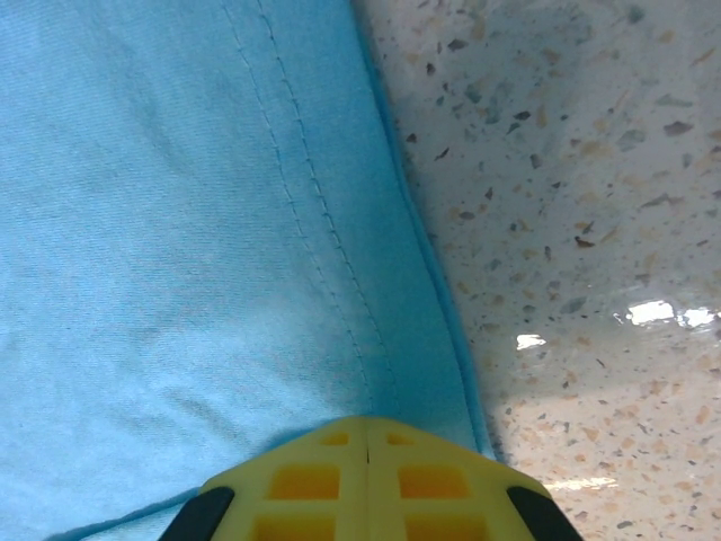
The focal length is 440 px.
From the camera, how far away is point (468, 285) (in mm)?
88

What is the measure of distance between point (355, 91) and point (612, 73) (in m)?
0.042

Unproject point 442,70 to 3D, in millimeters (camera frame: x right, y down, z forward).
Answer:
(13, -35, 74)

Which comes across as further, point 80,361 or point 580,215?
point 80,361

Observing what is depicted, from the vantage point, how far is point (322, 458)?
72mm

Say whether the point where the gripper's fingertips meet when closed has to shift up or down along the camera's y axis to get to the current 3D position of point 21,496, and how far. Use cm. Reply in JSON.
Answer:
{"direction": "down", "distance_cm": 4.7}

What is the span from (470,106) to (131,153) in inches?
2.80

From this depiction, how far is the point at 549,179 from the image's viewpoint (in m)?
0.077

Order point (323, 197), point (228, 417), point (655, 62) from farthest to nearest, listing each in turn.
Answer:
point (228, 417), point (323, 197), point (655, 62)

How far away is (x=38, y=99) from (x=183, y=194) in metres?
0.037

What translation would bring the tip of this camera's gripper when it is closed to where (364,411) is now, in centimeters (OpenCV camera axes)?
(-0.1, -0.1, 1.4)

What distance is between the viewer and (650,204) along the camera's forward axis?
0.074m

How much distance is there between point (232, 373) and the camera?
112mm

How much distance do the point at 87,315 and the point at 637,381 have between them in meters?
0.132

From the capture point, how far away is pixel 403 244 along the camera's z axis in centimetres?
8.7

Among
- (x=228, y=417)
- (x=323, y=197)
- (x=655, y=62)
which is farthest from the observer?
(x=228, y=417)

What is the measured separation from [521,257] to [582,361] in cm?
2.6

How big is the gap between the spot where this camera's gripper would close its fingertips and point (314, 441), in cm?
1.9

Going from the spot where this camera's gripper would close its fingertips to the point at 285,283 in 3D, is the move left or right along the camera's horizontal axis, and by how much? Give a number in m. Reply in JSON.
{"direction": "left", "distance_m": 0.018}

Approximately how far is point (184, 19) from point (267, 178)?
0.105 ft

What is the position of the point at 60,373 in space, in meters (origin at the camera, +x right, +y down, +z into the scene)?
(-0.089, 0.029, 0.129)

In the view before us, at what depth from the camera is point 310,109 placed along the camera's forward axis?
0.268 ft

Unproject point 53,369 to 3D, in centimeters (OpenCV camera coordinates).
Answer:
(-9.1, 2.8, 12.9)

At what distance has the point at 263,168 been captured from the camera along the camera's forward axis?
0.290 feet

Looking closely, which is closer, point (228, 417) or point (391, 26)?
point (391, 26)

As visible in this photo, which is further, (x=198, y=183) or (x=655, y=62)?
(x=198, y=183)

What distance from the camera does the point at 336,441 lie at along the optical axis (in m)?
0.080
